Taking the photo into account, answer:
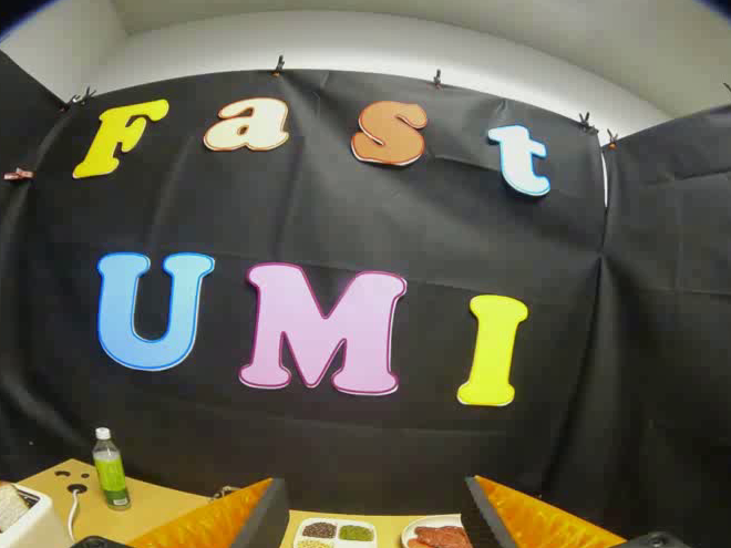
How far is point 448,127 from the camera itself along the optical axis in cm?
99.0

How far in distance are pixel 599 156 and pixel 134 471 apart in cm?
183.8

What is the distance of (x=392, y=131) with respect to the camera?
97.6 cm

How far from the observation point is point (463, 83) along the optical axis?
1.081m

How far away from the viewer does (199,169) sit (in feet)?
2.937

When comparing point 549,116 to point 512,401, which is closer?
point 512,401

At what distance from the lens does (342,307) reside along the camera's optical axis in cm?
81.6

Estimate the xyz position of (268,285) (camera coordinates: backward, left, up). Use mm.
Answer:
(-815, 222, -24)

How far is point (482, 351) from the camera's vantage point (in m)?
0.829

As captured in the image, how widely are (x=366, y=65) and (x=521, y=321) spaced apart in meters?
1.070

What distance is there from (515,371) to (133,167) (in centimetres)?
126.8

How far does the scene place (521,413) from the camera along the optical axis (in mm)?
803

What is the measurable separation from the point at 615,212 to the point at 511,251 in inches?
17.70

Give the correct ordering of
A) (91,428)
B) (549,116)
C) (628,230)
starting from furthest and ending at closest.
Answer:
(549,116)
(628,230)
(91,428)

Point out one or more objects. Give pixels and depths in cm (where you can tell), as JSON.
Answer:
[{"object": "green bottle", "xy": [111, 468], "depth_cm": 50.4}, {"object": "white toaster", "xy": [10, 538]}, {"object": "round plate", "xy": [440, 541], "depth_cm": 48.6}]

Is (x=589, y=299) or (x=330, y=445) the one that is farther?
(x=589, y=299)

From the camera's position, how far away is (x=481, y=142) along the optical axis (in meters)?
0.989

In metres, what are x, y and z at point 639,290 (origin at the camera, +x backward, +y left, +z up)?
(-0.804, -0.756, -0.013)
